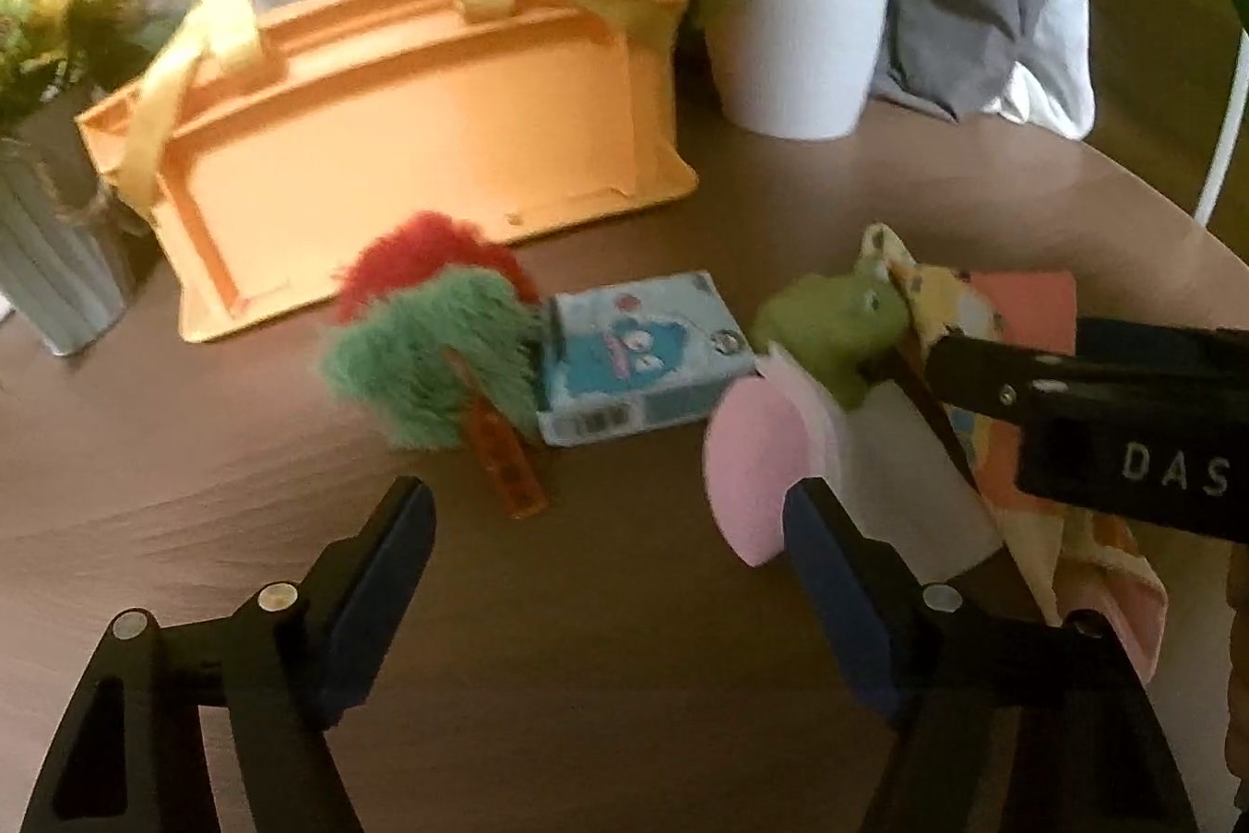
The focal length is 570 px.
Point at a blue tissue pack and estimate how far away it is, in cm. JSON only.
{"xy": [643, 360], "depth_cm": 18.1}
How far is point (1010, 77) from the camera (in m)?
0.36
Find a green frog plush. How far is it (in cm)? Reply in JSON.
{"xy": [837, 323], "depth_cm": 17.2}
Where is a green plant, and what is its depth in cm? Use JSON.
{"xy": [800, 32], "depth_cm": 30.5}
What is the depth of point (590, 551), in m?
0.16
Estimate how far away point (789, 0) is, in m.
0.29
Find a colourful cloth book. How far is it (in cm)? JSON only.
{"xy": [1030, 309], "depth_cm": 14.5}
